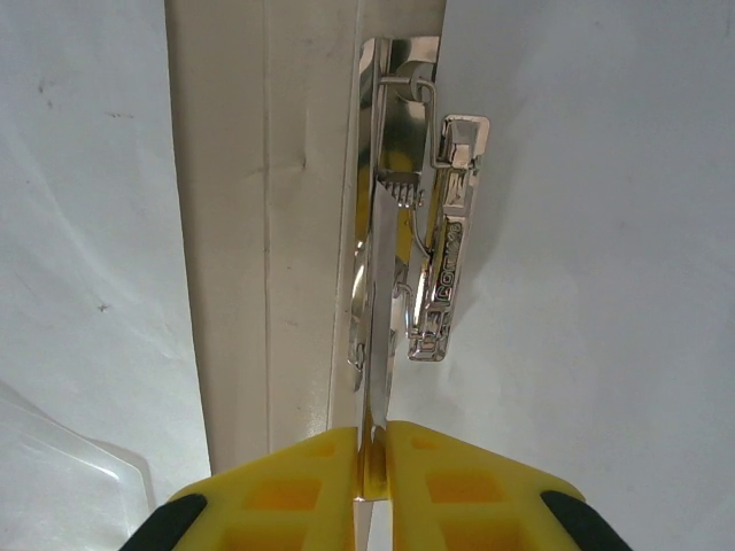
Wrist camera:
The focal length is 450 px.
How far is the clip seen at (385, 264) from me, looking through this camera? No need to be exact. 9 centimeters.
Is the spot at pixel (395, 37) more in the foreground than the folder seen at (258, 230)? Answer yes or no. Yes.
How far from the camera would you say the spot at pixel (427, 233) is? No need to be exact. 11 centimeters.
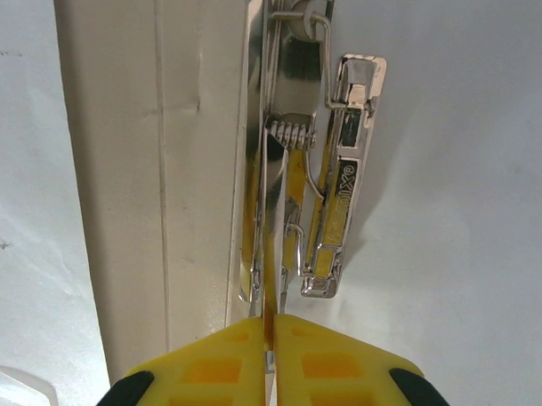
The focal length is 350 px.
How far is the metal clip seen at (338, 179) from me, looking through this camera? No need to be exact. 9 centimeters.
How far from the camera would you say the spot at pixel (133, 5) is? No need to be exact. 7 centimeters.
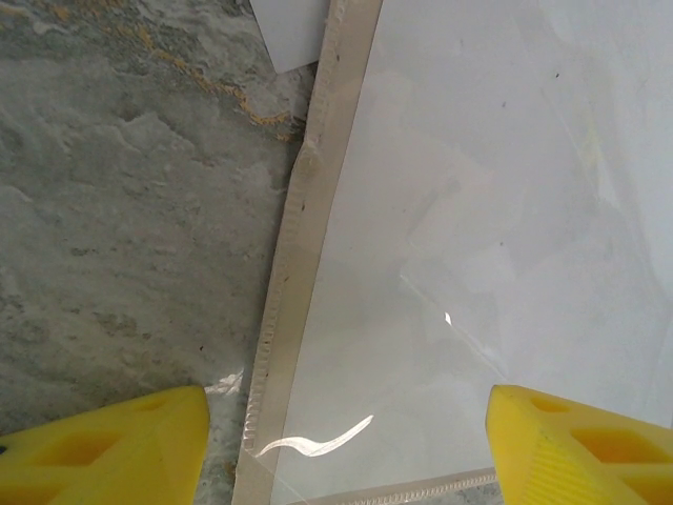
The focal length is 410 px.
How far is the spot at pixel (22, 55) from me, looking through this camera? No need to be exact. 7 centimeters.
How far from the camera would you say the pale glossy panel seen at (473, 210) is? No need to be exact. 12 centimeters.
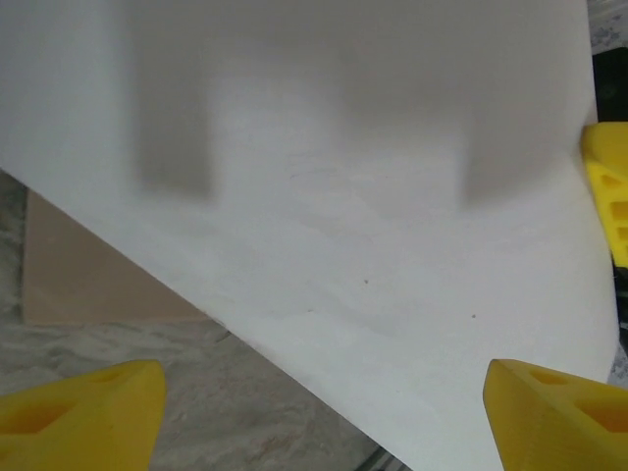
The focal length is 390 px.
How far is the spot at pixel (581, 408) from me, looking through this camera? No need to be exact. 7 centimeters.
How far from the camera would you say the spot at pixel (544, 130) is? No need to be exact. 14 centimeters.
